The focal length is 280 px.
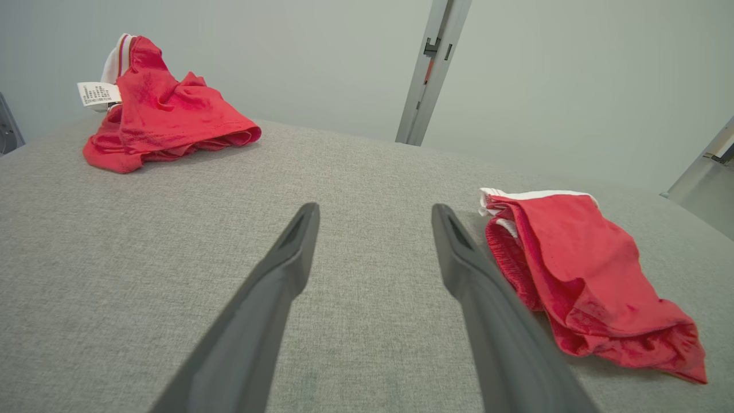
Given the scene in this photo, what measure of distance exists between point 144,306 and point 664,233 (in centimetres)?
60.5

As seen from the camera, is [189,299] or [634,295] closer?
[189,299]

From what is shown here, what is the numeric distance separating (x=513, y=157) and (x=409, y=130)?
0.327m

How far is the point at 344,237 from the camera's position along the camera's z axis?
0.789 ft

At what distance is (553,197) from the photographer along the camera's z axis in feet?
0.887

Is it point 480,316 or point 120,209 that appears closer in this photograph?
point 480,316

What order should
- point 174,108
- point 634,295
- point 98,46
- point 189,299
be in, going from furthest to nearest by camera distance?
point 98,46, point 174,108, point 634,295, point 189,299

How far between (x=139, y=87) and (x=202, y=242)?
0.690 feet

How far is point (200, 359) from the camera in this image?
2.18 inches

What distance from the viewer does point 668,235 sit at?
0.381 m

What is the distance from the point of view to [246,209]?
9.66 inches

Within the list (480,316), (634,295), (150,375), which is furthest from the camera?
(634,295)

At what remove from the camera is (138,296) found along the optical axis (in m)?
0.170

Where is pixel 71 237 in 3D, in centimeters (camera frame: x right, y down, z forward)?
(-21.3, 2.9, 19.1)

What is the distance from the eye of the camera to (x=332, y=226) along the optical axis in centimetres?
24.8

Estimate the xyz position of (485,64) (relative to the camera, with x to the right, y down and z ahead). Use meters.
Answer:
(0.283, -0.318, 0.659)

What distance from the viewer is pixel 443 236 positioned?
0.087 metres

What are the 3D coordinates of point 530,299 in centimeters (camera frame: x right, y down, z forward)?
(12.3, 7.6, 20.7)

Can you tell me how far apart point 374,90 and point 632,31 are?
2.068 ft

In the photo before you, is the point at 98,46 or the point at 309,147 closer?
the point at 309,147

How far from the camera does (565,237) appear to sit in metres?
0.224

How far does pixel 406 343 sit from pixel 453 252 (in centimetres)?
13.1

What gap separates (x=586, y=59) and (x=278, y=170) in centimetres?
79.3
